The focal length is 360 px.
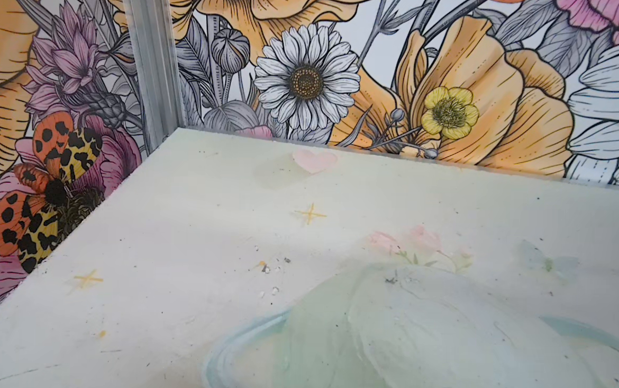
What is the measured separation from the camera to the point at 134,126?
0.421 metres

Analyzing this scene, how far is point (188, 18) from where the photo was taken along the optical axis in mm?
418

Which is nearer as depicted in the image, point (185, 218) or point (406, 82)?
point (185, 218)

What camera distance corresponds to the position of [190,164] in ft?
1.288

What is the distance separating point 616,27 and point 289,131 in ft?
1.083

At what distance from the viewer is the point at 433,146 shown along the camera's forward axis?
46.0cm

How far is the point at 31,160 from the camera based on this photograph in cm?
27.9

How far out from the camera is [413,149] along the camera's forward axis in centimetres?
46.7

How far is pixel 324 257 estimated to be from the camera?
29.1 cm

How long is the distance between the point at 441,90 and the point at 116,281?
1.241 feet

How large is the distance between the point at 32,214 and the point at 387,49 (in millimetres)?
386

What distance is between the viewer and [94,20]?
1.104ft

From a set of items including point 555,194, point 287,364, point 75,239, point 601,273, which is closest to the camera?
point 287,364

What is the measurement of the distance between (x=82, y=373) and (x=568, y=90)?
49.4 centimetres

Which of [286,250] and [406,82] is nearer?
[286,250]

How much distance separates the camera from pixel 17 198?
26.9 centimetres

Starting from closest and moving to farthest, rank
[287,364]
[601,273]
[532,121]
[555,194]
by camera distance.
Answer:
[287,364]
[601,273]
[555,194]
[532,121]

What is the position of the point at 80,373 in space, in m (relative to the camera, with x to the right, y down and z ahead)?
(-0.139, 0.102, 0.194)

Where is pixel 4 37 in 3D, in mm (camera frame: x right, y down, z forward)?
(-231, -111, 247)

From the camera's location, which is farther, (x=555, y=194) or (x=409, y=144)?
(x=409, y=144)

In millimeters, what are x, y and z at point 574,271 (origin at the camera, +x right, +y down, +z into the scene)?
(203, 58, 305)

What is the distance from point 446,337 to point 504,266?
9.5cm

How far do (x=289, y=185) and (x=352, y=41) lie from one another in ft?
0.552
